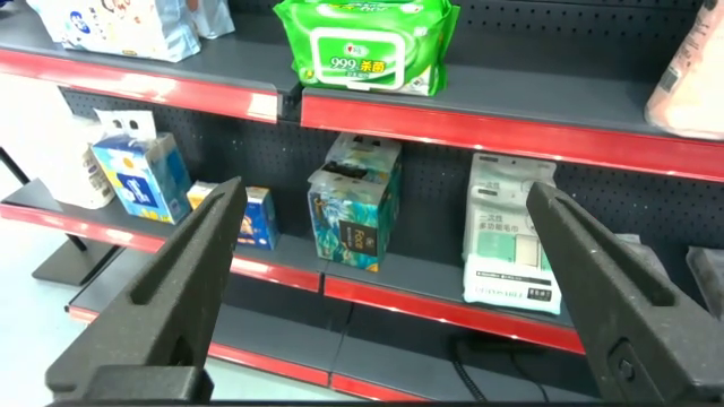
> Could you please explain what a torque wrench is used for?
A torque wrench is used to tighten bolts or nuts to a specific torque.
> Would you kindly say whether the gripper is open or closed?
The gripper is open, with its two fingers spread well apart.
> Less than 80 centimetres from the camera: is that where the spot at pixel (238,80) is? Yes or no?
yes
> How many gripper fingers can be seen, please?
There are two gripper fingers in view.
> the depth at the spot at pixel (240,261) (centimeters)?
76.1
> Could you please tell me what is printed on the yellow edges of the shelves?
The shelf edges are red, not yellow.
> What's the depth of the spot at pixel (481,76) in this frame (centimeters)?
51.4
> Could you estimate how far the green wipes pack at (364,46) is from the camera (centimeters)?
43.2
